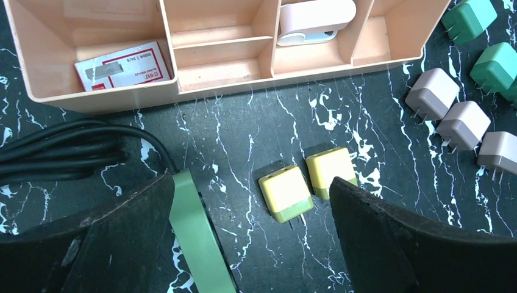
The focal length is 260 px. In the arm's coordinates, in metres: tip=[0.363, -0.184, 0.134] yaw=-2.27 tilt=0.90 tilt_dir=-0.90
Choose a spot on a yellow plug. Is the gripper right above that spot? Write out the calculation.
Yellow plug: at (284, 187)
Where the gripper would land: (222, 166)
Error right in the picture ≈ 0.055 m
Error up in the picture ≈ -0.019 m
Picture right, in the arm's axes = (cos(yaw), sin(yaw)) = (cos(-2.27), sin(-2.27)) = (-0.644, -0.765)
Picture up, in the arm's axes = (-sin(yaw), cos(yaw)) = (0.765, -0.644)
Move = error right × picture right + error up × picture up = 0.055 × (-0.644, -0.765) + (-0.019) × (0.765, -0.644) = (-0.050, -0.030) m
New position = tip + move = (0.363, -0.184) + (-0.050, -0.030) = (0.313, -0.214) m
Length of the move = √((-0.050)² + (-0.030)²) = 0.058 m
Lined up (within 0.02 m)? 0.058 ≥ 0.02, so no
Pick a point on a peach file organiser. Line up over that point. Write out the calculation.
Peach file organiser: at (216, 35)
Where the gripper would land: (222, 166)
Error right in the picture ≈ -0.008 m
Error up in the picture ≈ 0.125 m
Picture right, in the arm's axes = (cos(yaw), sin(yaw)) = (cos(-2.27), sin(-2.27)) = (-0.644, -0.765)
Picture up, in the arm's axes = (-sin(yaw), cos(yaw)) = (0.765, -0.644)
Move = error right × picture right + error up × picture up = -0.008 × (-0.644, -0.765) + 0.125 × (0.765, -0.644) = (0.101, -0.074) m
New position = tip + move = (0.363, -0.184) + (0.101, -0.074) = (0.464, -0.258) m
Length of the move = √(0.101² + (-0.074)²) = 0.125 m
Lined up already (within 0.02 m)? 0.125 ≥ 0.02, so no
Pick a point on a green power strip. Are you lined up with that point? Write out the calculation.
Green power strip: at (189, 220)
Where the gripper would land: (222, 166)
Error right in the picture ≈ -0.032 m
Error up in the picture ≈ -0.039 m
Picture right, in the arm's axes = (cos(yaw), sin(yaw)) = (cos(-2.27), sin(-2.27)) = (-0.644, -0.765)
Picture up, in the arm's axes = (-sin(yaw), cos(yaw)) = (0.765, -0.644)
Move = error right × picture right + error up × picture up = -0.032 × (-0.644, -0.765) + (-0.039) × (0.765, -0.644) = (-0.009, 0.050) m
New position = tip + move = (0.363, -0.184) + (-0.009, 0.050) = (0.354, -0.134) m
Length of the move = √((-0.009)² + 0.050²) = 0.051 m
Lined up (within 0.02 m)? 0.051 ≥ 0.02, so no
